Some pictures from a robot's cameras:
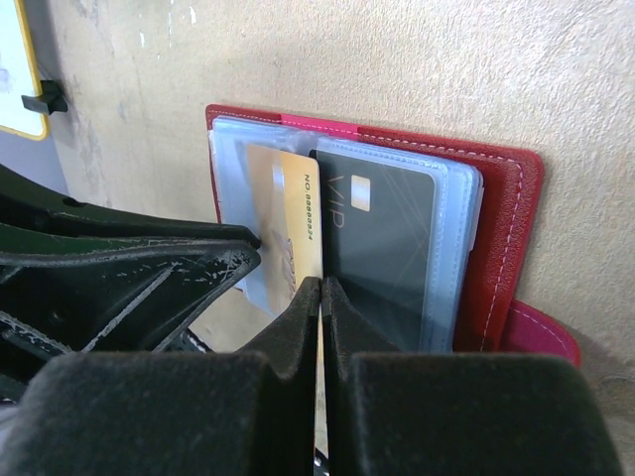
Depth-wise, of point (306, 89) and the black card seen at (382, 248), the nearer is the black card seen at (382, 248).
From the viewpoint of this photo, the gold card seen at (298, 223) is 15.1 centimeters away.
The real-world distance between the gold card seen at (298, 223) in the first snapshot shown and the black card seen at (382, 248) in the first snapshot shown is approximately 4.0 centimeters.
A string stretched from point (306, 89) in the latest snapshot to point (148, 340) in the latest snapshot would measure 12.8 centimeters.
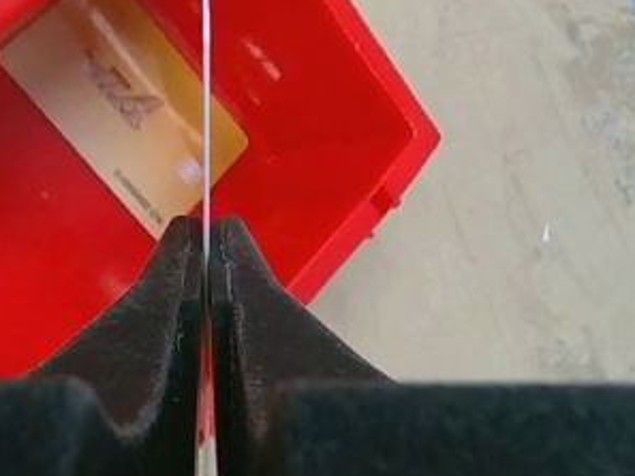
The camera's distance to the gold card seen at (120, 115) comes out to 28.1 centimeters.
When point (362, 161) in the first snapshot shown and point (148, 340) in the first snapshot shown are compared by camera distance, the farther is point (148, 340) in the first snapshot shown.
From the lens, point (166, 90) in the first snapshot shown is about 23.5 centimeters away.
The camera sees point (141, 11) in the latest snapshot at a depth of 28.7 centimeters.
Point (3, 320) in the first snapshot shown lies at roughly 13.7 centimeters from the camera.
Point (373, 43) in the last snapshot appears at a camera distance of 25.2 centimeters.
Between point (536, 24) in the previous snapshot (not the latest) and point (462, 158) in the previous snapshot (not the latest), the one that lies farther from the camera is point (462, 158) in the previous snapshot (not the latest).
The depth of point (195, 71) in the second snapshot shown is 29.8 centimeters.
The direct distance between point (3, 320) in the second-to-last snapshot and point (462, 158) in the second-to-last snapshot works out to 16.3 centimeters.
